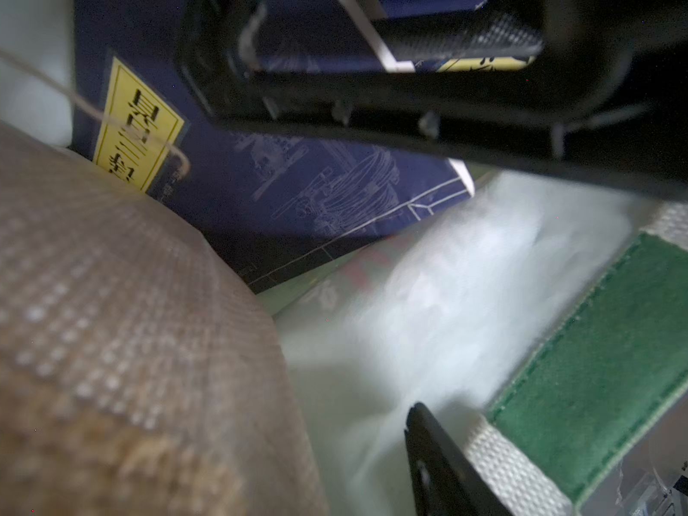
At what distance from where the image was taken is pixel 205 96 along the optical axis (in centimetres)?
6.1

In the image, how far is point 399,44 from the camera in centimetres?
8.4

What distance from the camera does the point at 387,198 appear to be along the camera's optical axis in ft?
0.40

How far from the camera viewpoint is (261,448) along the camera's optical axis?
0.07 m

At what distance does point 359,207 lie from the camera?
0.13 meters

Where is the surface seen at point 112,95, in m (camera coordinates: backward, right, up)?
(-0.114, -0.097, 0.063)

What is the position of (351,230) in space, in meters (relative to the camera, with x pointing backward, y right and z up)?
(-0.136, 0.003, 0.012)

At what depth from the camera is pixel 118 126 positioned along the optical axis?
12.7 centimetres

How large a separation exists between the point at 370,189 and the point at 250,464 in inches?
3.70

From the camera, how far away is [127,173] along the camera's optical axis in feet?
0.49

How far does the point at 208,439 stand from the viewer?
61mm

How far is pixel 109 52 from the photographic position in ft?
0.33

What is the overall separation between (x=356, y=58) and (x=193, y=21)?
0.05 meters

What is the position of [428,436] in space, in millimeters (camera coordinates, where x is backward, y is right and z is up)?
(-80, 22, -45)

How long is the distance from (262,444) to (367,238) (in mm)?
90
